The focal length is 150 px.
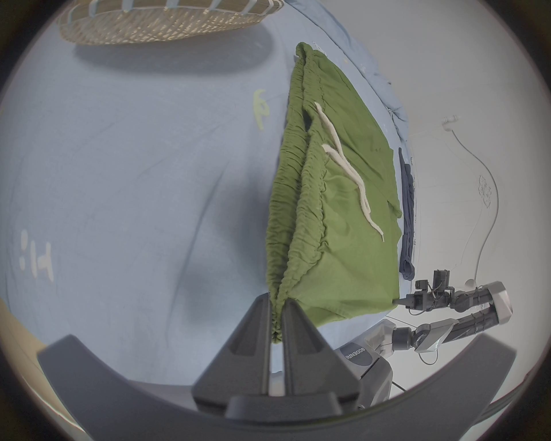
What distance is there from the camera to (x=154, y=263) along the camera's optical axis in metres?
0.079

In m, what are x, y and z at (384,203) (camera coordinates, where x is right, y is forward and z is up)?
(0.231, 0.269, 0.036)

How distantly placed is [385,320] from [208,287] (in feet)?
2.137

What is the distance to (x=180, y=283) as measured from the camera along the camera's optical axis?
0.289 feet

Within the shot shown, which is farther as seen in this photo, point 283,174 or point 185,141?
point 283,174

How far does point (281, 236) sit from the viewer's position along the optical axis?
11.1cm

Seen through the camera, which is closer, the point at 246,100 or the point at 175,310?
the point at 175,310

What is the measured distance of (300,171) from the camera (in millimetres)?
130

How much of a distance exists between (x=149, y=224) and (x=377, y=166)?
0.368 m

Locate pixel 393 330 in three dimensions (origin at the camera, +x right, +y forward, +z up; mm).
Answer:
(410, 350, -382)

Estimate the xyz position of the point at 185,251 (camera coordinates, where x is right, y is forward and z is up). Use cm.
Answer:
(-6.2, 9.2, -2.2)

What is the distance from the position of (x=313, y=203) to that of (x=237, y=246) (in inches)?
2.72

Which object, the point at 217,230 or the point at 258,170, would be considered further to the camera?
the point at 258,170

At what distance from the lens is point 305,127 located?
0.144 metres

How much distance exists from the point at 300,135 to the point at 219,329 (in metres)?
0.195

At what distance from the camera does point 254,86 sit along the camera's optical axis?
4.89 inches

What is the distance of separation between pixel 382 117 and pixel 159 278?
0.817 meters

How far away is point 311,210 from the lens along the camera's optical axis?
0.113 m

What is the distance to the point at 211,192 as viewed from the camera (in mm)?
104

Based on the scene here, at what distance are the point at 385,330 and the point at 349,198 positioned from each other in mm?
524

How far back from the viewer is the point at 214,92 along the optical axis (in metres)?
0.101
